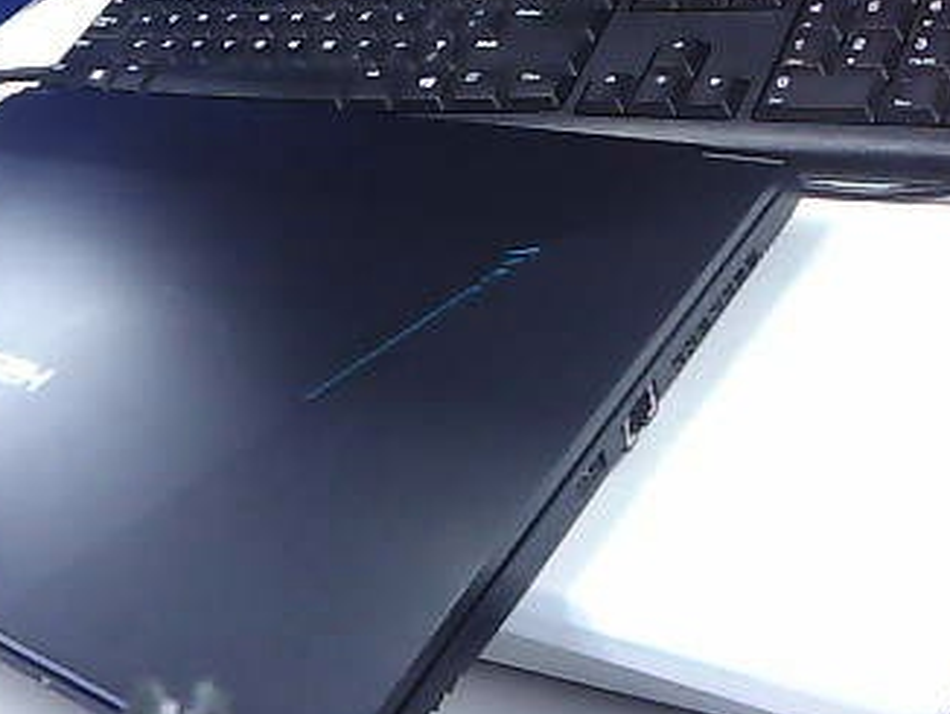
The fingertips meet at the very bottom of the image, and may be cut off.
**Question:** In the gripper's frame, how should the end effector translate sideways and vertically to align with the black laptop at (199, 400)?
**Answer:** 0.023 m left, then 0.155 m down

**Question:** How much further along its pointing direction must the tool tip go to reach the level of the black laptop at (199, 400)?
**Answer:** About 0.214 m

